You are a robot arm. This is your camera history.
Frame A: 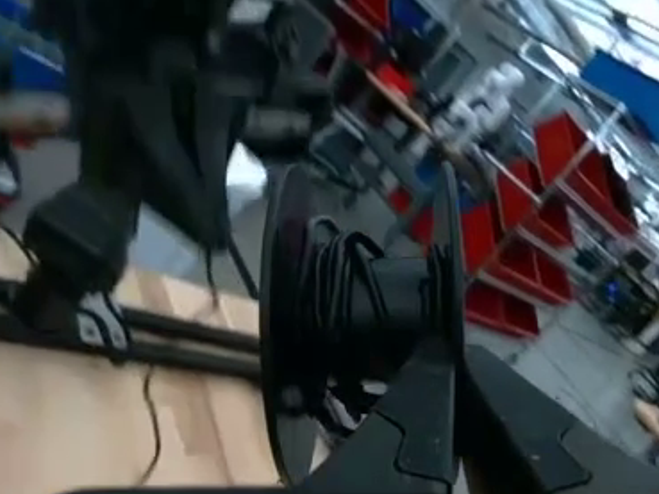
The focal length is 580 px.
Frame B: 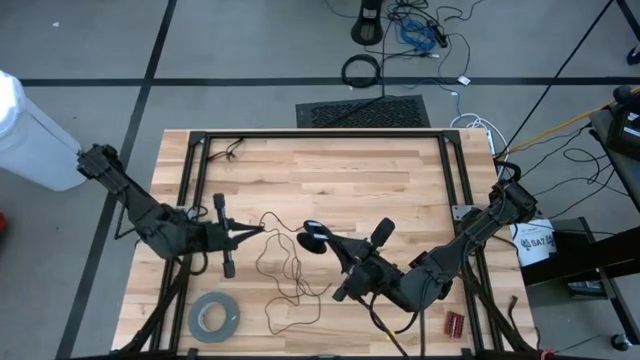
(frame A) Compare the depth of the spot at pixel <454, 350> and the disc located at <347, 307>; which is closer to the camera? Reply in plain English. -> The spot at pixel <454, 350> is closest.
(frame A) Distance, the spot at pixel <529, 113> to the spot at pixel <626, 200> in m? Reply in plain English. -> roughly 0.8 meters
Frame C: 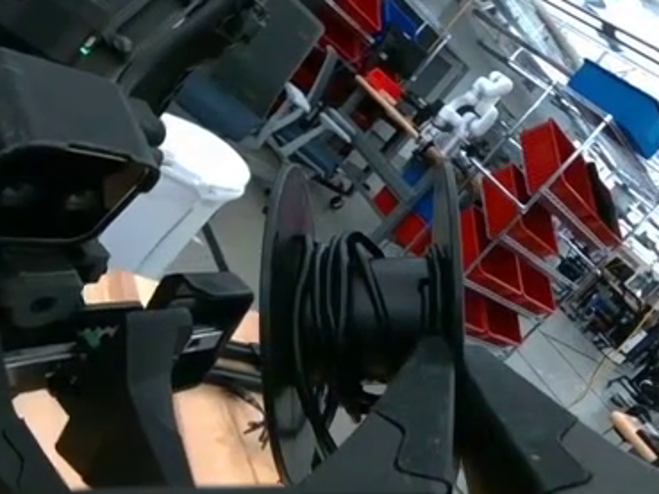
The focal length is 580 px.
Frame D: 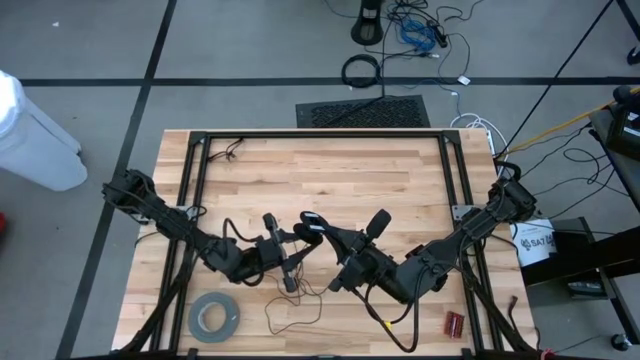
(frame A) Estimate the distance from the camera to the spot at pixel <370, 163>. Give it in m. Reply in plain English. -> About 4.1 meters.
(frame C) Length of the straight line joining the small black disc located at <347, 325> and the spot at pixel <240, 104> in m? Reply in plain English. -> 3.0 meters
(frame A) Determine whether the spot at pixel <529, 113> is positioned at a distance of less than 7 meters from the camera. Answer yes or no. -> Yes.
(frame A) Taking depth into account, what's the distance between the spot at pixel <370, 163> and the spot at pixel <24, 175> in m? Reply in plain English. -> Best guess: 2.4 meters.
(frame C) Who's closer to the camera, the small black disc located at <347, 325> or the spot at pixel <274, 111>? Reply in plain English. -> The small black disc located at <347, 325> is in front.
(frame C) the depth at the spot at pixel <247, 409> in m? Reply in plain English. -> I'd say 0.7 meters.
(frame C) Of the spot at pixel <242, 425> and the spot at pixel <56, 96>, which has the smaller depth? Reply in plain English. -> The spot at pixel <56, 96> is closer.
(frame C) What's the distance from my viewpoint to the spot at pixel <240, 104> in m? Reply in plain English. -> Depth: 3.0 meters.
